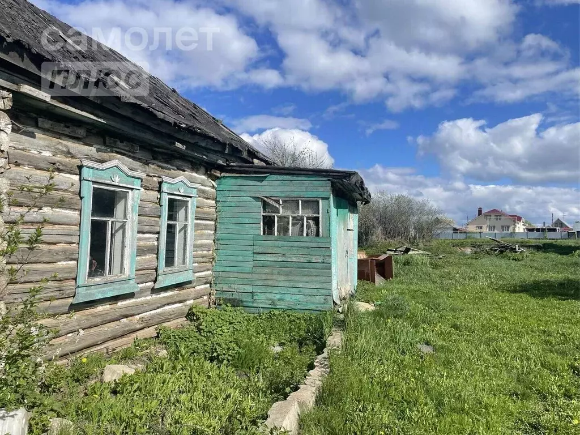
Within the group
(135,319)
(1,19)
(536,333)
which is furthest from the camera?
(536,333)

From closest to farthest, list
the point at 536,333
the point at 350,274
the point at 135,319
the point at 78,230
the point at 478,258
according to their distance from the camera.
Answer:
the point at 78,230, the point at 135,319, the point at 536,333, the point at 350,274, the point at 478,258

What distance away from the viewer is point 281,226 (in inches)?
296

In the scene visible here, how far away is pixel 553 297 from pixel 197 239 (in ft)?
32.0

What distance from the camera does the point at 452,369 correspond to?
5082 mm

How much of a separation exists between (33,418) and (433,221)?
32634mm

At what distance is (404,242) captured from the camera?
29625mm

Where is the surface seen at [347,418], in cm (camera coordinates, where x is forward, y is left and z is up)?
(364, -55, -193)

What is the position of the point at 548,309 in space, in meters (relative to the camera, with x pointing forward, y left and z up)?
(8.94, -6.10, -2.17)

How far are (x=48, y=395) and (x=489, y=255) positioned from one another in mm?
23642

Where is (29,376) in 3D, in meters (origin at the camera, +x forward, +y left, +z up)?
(3.12, 2.15, -1.31)

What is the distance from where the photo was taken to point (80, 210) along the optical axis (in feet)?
15.1

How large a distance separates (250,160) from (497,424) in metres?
6.19

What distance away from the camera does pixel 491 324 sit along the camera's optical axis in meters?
7.42

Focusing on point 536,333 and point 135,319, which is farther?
point 536,333

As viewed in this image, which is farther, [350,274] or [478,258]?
[478,258]

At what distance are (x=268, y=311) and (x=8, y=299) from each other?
426cm

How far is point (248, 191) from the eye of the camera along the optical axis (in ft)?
24.8

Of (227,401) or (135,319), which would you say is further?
(135,319)

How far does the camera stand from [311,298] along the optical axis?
713 centimetres

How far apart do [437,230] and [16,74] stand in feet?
120

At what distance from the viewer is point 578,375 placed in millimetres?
5035

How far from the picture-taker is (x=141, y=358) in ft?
16.7
